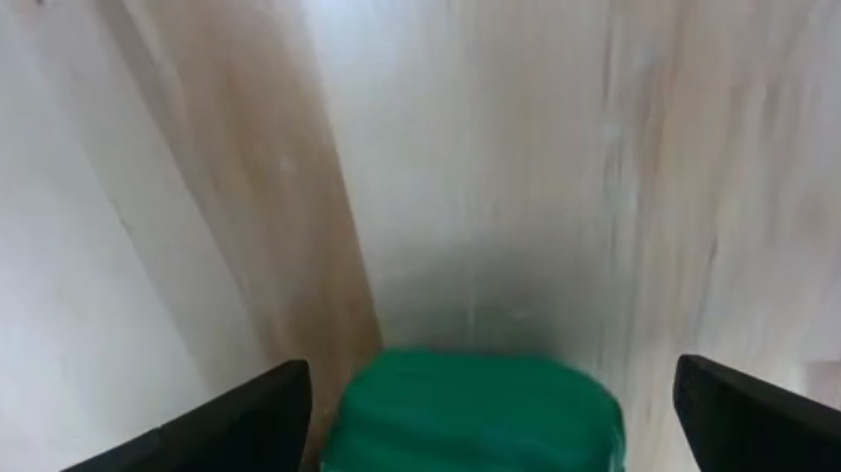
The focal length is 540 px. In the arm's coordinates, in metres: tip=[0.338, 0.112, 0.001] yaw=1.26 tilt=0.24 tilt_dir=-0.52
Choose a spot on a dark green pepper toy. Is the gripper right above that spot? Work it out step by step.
Dark green pepper toy: at (476, 462)
Spot straight below the gripper: (490, 382)
Gap right in the image ≈ -0.002 m
Gap up in the image ≈ 0.004 m
Image right, in the arm's axes = (cos(yaw), sin(yaw)) = (cos(1.26), sin(1.26)) = (0.306, 0.952)
Image up, in the arm's axes = (-sin(yaw), cos(yaw)) = (-0.952, 0.306)
Move = gap right · image right + gap up · image up = -0.002 · (0.306, 0.952) + 0.004 · (-0.952, 0.306) = (-0.004, -0.001) m
New position = tip + move = (0.338, 0.112) + (-0.004, -0.001) = (0.334, 0.111) m
Distance to move = √((-0.004)² + (-0.001)²) = 0.004 m
Lined up (within 0.02 m)? 0.004 < 0.02, so yes
